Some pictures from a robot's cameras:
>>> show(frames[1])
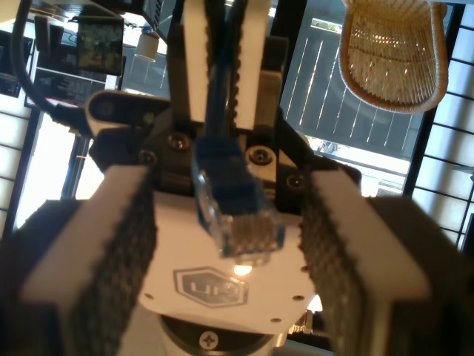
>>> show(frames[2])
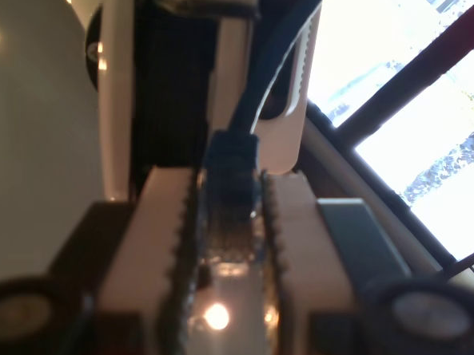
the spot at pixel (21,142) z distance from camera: 174 cm
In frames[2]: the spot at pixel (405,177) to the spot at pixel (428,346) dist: 262 cm
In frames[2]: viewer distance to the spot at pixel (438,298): 7 cm
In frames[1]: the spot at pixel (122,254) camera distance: 9 cm
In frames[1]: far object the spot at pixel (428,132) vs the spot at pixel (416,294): the spot at pixel (428,132)
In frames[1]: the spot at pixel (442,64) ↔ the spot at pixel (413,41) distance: 21 cm
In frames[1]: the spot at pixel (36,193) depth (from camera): 290 cm
